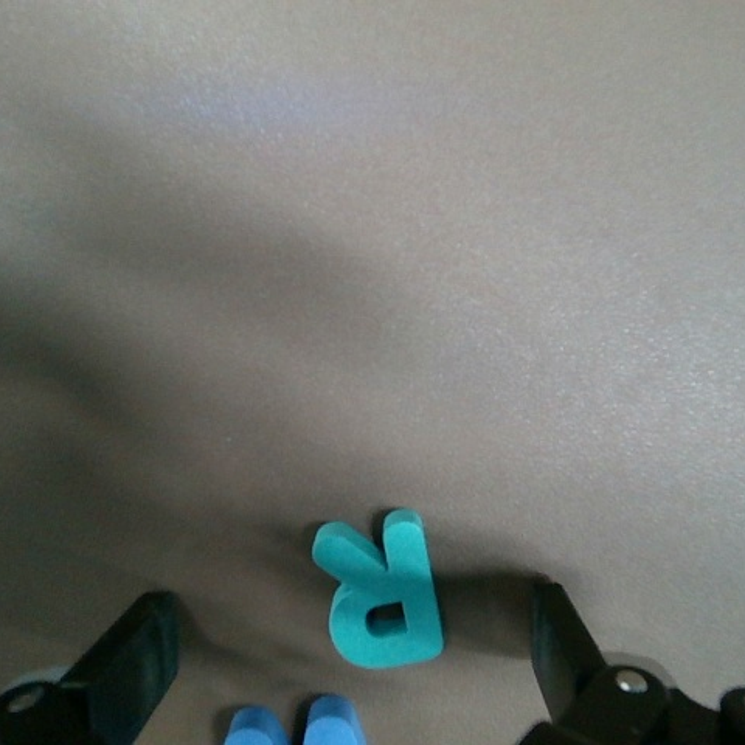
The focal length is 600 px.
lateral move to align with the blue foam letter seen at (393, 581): right by 1 centimetre
